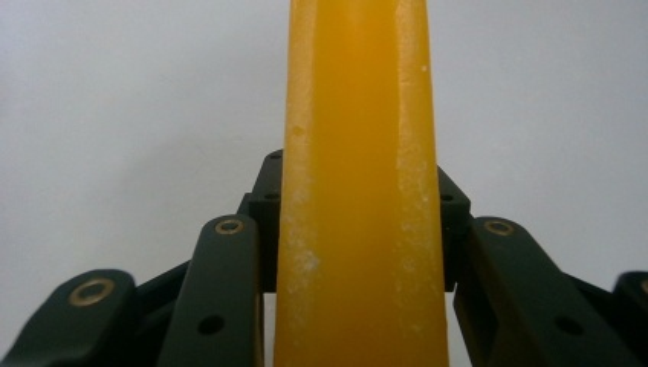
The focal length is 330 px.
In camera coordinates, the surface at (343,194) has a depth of 0.07 meters.
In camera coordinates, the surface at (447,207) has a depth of 0.08 meters.
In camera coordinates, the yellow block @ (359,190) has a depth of 0.07 meters.
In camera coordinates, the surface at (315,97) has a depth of 0.08 meters.
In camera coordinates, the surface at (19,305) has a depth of 0.14 meters.
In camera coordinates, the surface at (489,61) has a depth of 0.19 meters.
